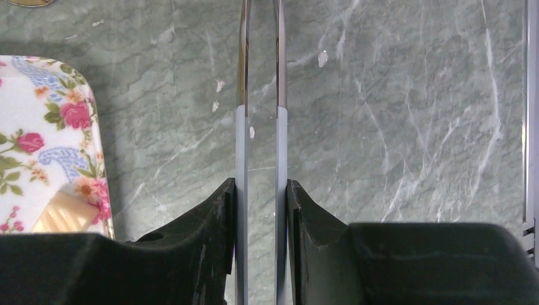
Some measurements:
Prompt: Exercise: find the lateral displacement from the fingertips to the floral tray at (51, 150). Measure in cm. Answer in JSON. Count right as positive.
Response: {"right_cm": -13.3}

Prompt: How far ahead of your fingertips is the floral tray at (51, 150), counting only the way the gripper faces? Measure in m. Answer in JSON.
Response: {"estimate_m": 0.027}

